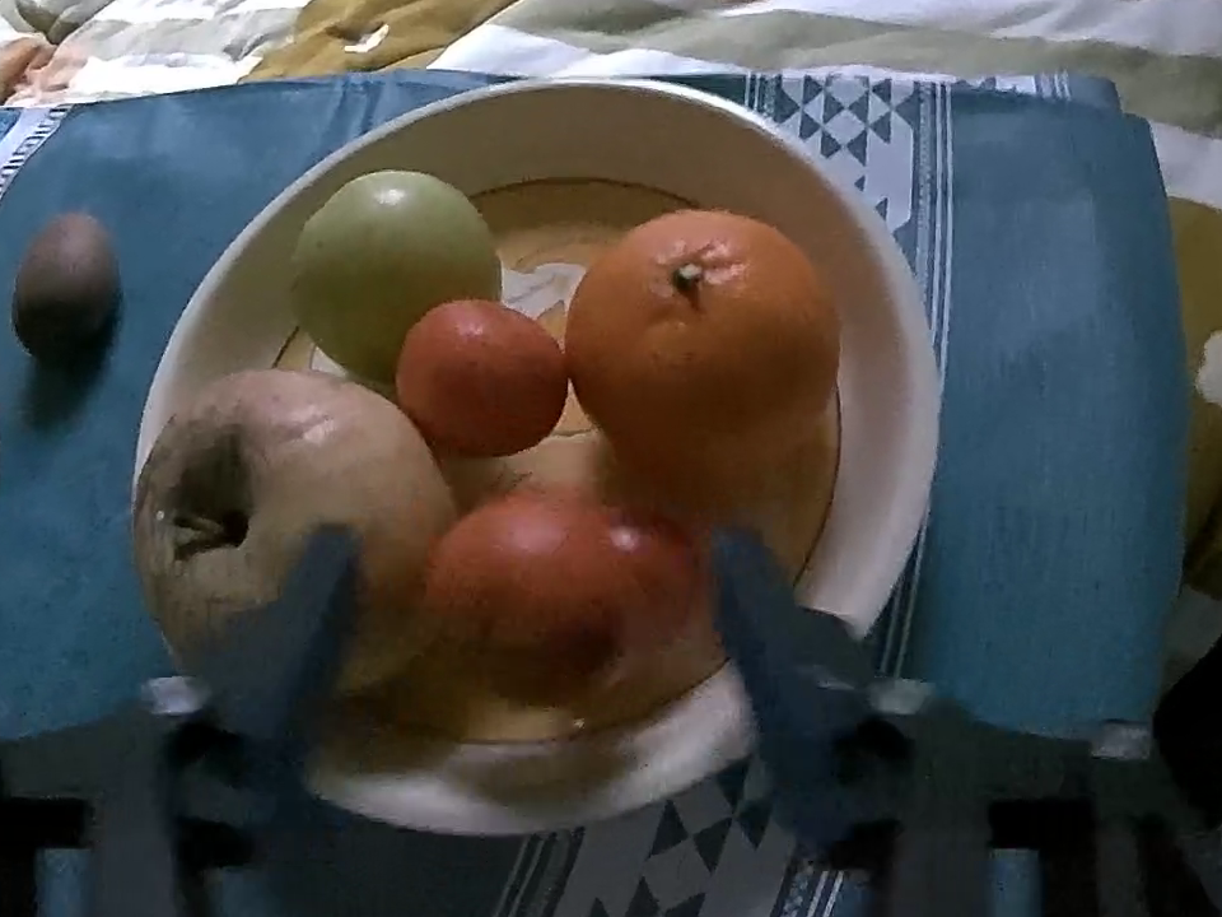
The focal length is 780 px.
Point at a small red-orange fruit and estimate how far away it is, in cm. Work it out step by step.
Position in the image: (481, 378)
Edge pixels: (396, 380), (568, 380)
Span in pixels = 568 − 396 = 172 px
True span ≈ 3.6 cm
Distance = focal length × true span ÷ span in pixels = 780 × 3.6 ÷ 172 = 16.3 cm
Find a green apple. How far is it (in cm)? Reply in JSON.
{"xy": [396, 273], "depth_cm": 17.8}
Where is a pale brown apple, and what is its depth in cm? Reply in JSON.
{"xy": [288, 496], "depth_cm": 13.4}
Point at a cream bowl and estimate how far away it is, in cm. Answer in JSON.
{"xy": [892, 292], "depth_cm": 15.9}
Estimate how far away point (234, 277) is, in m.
0.221
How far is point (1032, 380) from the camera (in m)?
0.165
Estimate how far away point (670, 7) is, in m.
0.589
